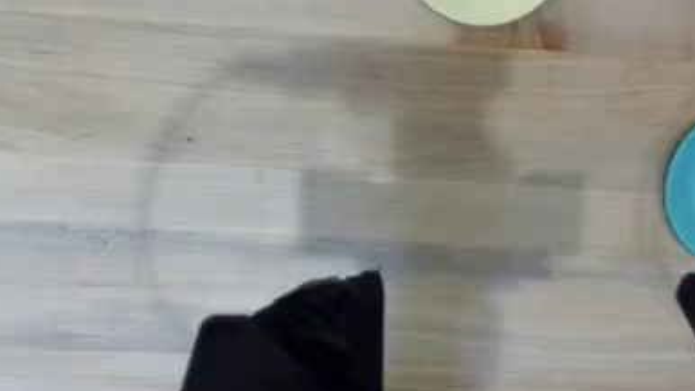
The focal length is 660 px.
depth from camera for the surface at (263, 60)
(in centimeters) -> 44.8 cm.
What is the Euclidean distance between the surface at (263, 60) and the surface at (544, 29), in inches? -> 7.4 in.
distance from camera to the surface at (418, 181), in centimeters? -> 45.6 cm.
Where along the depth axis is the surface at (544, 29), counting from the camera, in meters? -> 0.442 m.
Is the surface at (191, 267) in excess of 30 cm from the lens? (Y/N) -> Y.
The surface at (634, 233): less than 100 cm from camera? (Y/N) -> Y.
